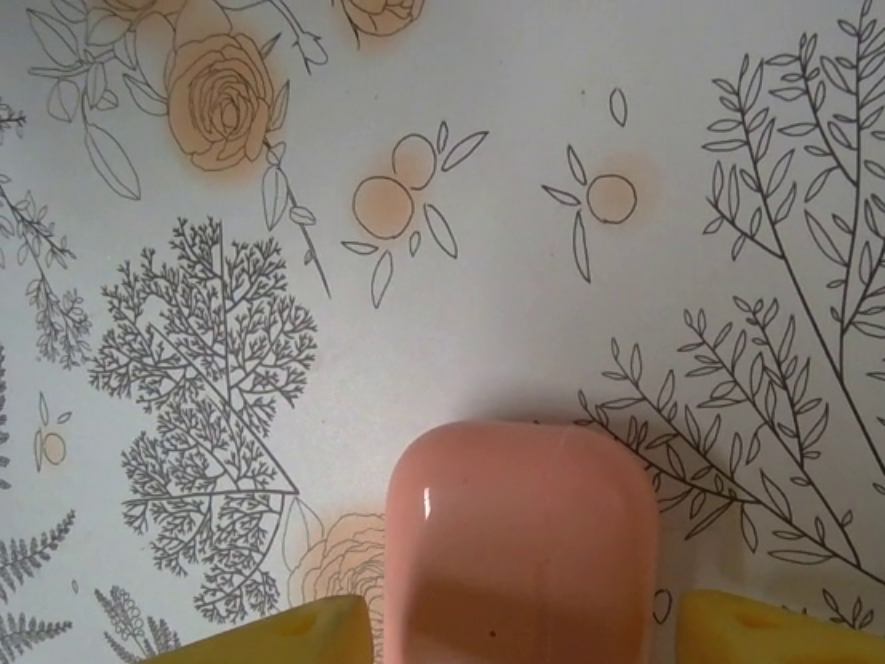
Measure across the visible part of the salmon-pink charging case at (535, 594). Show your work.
Real size ~ 4.1 cm
Edges: (384, 594), (652, 594)
Size in the image = 652 - 384 = 268 px
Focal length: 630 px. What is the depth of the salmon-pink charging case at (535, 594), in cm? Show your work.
Depth = focal length * real size / size in the image = 630 * 4.1 / 268 = 9.6 cm
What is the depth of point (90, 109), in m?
0.134
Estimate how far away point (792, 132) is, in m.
0.094
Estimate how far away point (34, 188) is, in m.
0.141
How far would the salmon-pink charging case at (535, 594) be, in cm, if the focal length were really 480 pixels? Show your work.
Depth = focal length * real size / size in the image = 480 * 4.1 / 268 = 7.3 cm
